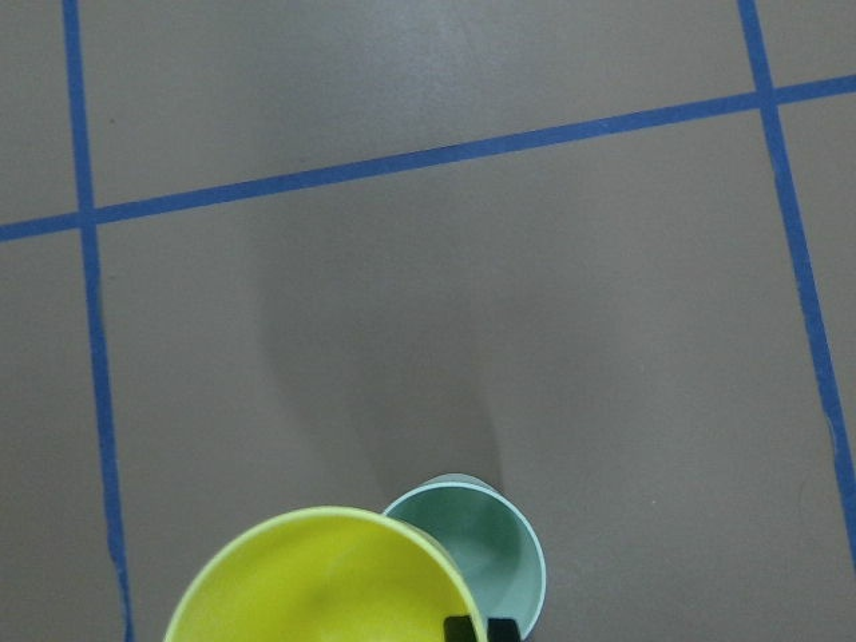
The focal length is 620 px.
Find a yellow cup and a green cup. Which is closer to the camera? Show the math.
Yellow cup: pixel (331, 574), depth ≈ 21.1 cm
Green cup: pixel (488, 538), depth ≈ 33.2 cm
Compare the depths: 21.1 < 33.2
Closer: yellow cup
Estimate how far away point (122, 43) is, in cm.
38.0
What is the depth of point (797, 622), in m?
0.330
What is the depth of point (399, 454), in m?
0.349
